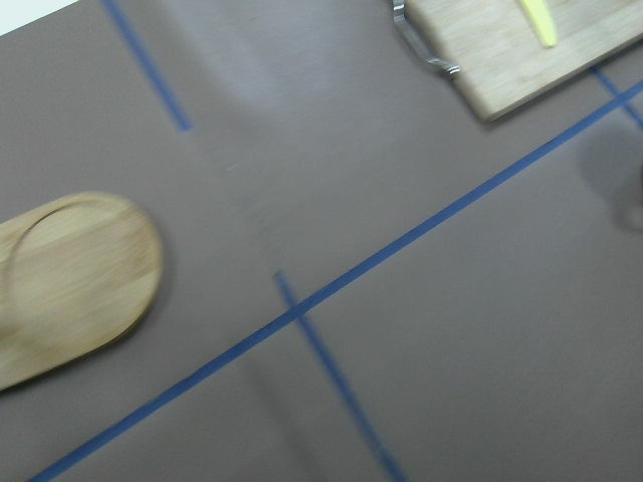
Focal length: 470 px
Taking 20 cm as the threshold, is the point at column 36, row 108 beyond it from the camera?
Yes
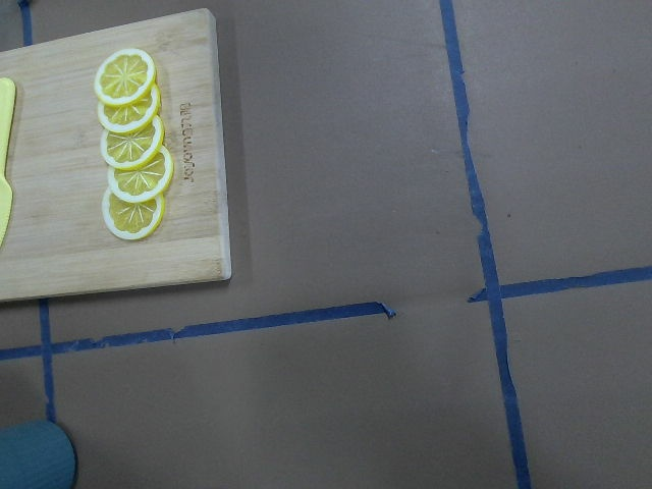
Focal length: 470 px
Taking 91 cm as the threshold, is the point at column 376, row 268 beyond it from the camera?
No
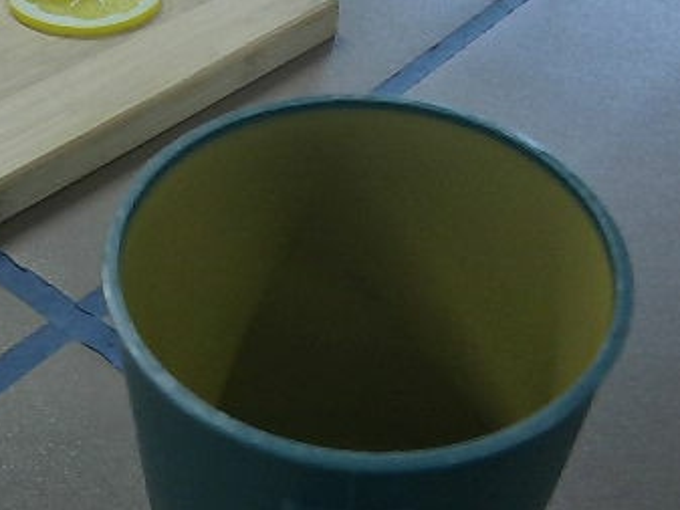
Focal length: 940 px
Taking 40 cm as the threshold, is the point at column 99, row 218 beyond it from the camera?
No
